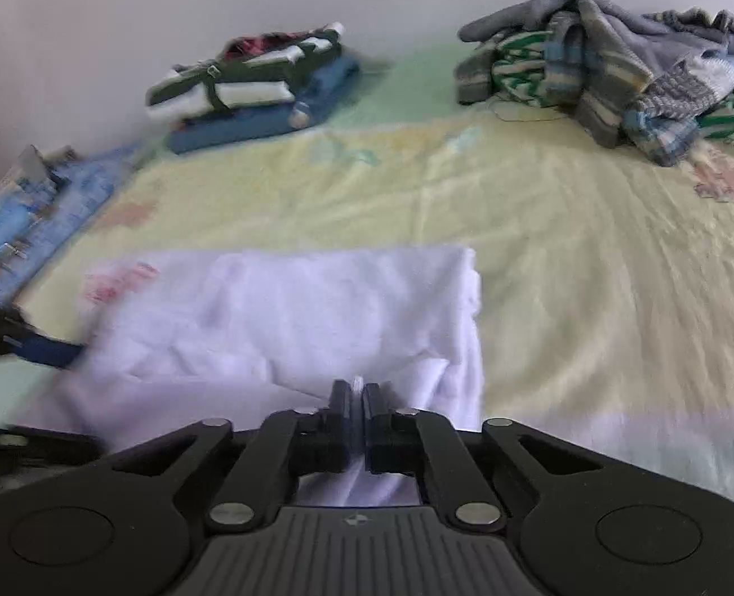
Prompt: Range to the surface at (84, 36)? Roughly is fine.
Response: ~24 in

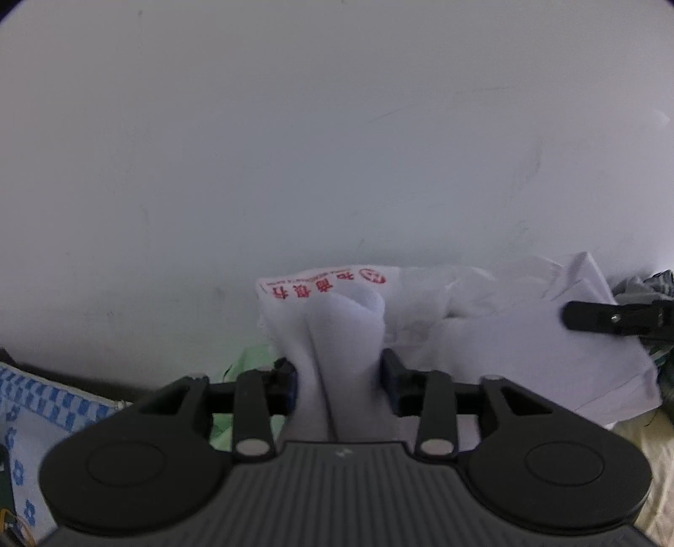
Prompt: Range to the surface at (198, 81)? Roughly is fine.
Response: ~6 in

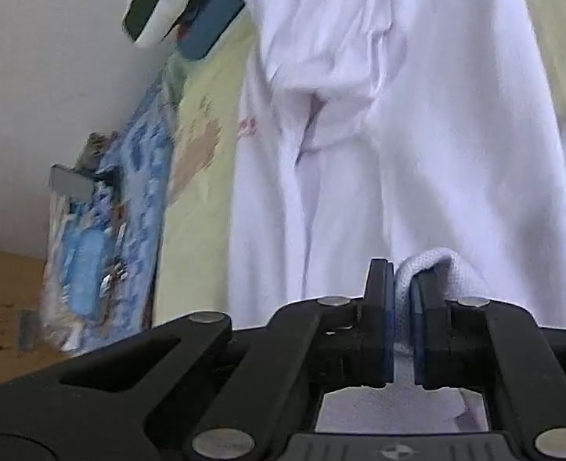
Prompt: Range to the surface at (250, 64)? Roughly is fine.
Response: ~17 in

